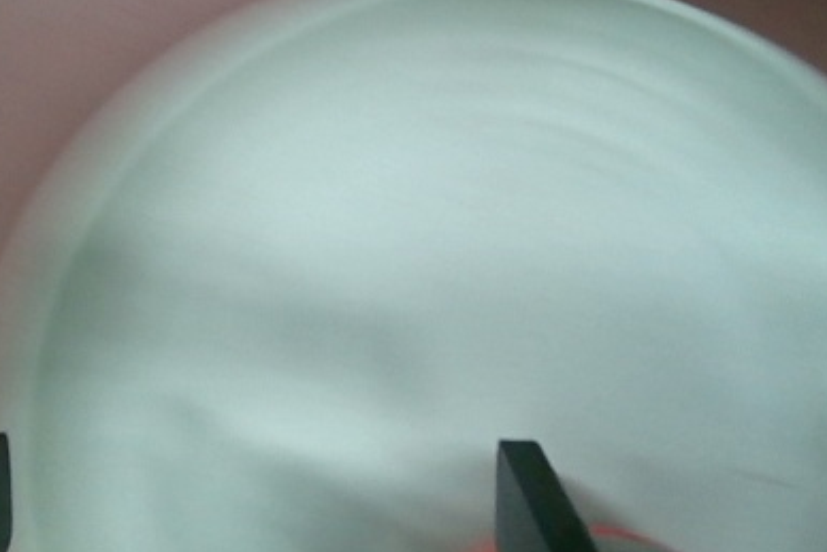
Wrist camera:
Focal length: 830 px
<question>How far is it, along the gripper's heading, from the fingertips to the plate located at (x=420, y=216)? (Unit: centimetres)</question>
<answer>4.8 cm</answer>
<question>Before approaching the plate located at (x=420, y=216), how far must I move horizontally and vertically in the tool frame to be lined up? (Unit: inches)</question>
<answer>right 1.5 in, up 1.6 in</answer>
